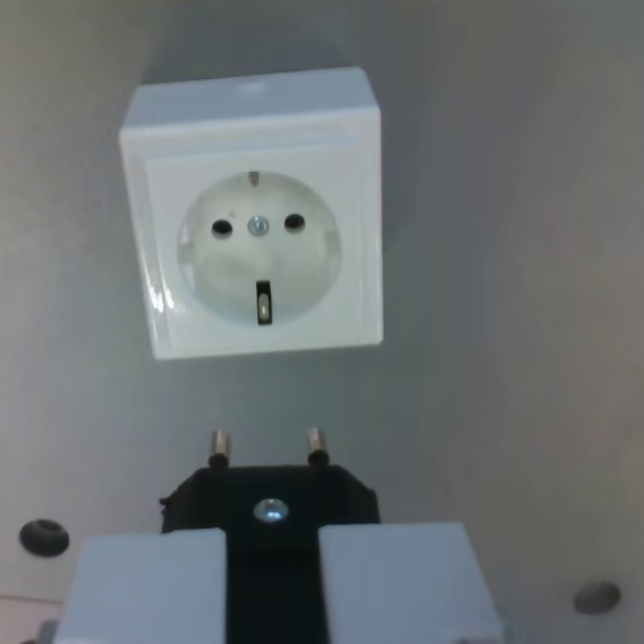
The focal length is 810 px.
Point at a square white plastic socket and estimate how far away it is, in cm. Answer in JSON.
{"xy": [254, 173], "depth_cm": 19.1}
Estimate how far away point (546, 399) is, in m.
0.277
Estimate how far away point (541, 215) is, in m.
0.248
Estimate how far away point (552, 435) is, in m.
0.283
